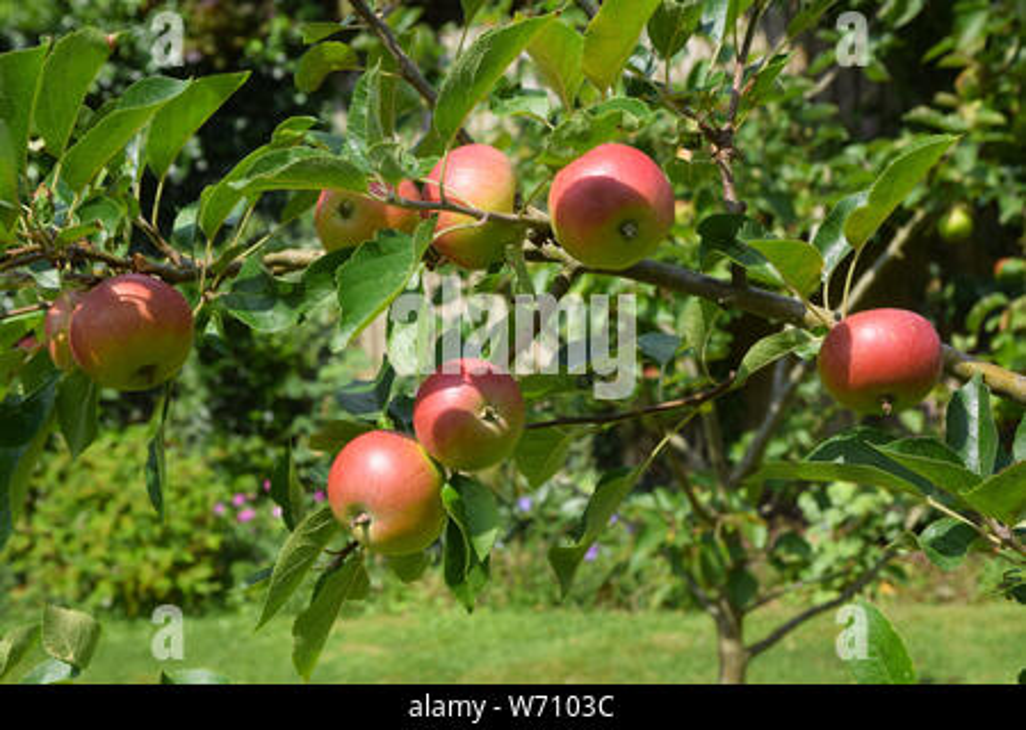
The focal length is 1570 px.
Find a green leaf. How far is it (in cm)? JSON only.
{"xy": [67, 85], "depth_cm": 85.9}
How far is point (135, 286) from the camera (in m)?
0.850
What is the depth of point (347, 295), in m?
0.774
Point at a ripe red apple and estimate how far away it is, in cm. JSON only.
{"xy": [881, 361], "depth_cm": 84.8}
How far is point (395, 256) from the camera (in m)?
0.795
